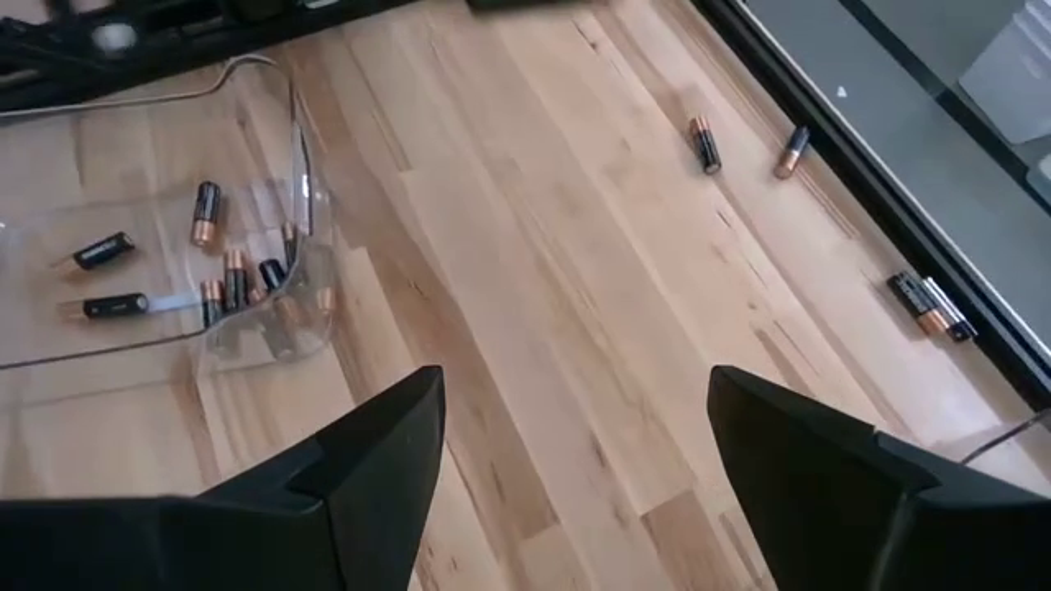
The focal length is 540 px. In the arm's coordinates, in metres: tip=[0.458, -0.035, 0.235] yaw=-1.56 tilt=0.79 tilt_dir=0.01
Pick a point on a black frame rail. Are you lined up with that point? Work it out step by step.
Black frame rail: pixel (1005, 339)
Where the gripper would land if lowered straight down: (549, 489)
Gap right in the picture ≈ 0.310 m
Gap up in the picture ≈ 0.097 m
Picture right, in the arm's axes = (cos(yaw), sin(yaw)) = (cos(-1.56), sin(-1.56)) = (0.011, -1.000)
Picture up, in the arm's axes = (-sin(yaw), cos(yaw)) = (1.000, 0.011)
Move = gap right · picture right + gap up · picture up = 0.310 · (0.011, -1.000) + 0.097 · (1.000, 0.011) = (0.100, -0.309) m
Goal = tip + move = (0.458, -0.035) + (0.100, -0.309) = (0.558, -0.344) m
Length of the move = √(0.100² + (-0.309)²) = 0.325 m
Lined up (within 0.02 m)? 0.325 ≥ 0.02, so no
